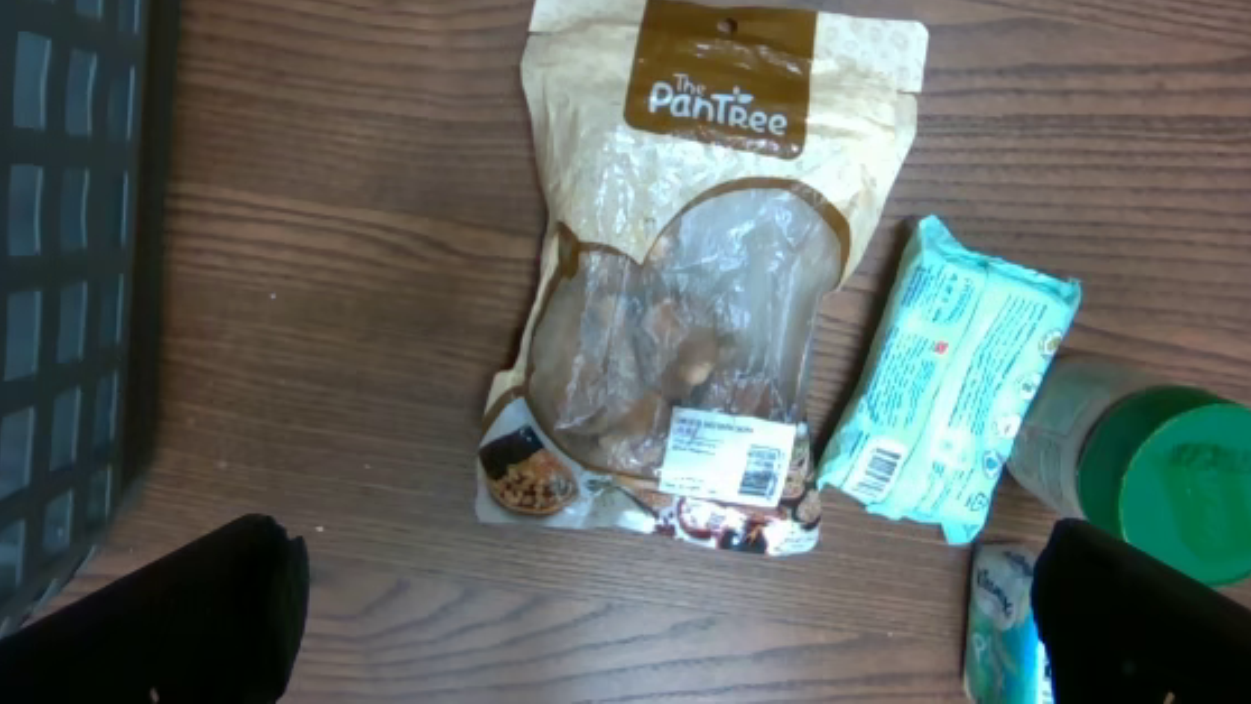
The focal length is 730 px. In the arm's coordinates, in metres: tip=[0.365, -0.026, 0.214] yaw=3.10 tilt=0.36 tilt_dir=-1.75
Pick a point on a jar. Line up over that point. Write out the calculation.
Jar: at (1148, 458)
Spot straight below the gripper: (621, 339)
Error right in the image ≈ 0.177 m
Error up in the image ≈ -0.033 m
Image right, in the arm's axes = (cos(yaw), sin(yaw)) = (cos(3.10), sin(3.10)) = (-0.999, 0.042)
Image up, in the arm's axes = (-sin(yaw), cos(yaw)) = (-0.042, -0.999)
Move = error right × image right + error up × image up = 0.177 × (-0.999, 0.042) + (-0.033) × (-0.042, -0.999) = (-0.175, 0.040) m
Target = tip + move = (0.365, -0.026) + (-0.175, 0.040) = (0.190, 0.014) m
Distance to move = √((-0.175)² + 0.040²) = 0.180 m
Lined up before moving (within 0.02 m)? 0.180 ≥ 0.02, so no
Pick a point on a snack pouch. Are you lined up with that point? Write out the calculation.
Snack pouch: at (725, 117)
Spot straight below the gripper: (621, 339)
Error right in the image ≈ 0.039 m
Error up in the image ≈ 0.085 m
Image right, in the arm's axes = (cos(yaw), sin(yaw)) = (cos(3.10), sin(3.10)) = (-0.999, 0.042)
Image up, in the arm's axes = (-sin(yaw), cos(yaw)) = (-0.042, -0.999)
Move = error right × image right + error up × image up = 0.039 × (-0.999, 0.042) + 0.085 × (-0.042, -0.999) = (-0.043, -0.083) m
Target = tip + move = (0.365, -0.026) + (-0.043, -0.083) = (0.322, -0.109) m
Distance to move = √((-0.043)² + (-0.083)²) = 0.093 m
Lined up (within 0.02 m)? 0.093 ≥ 0.02, so no
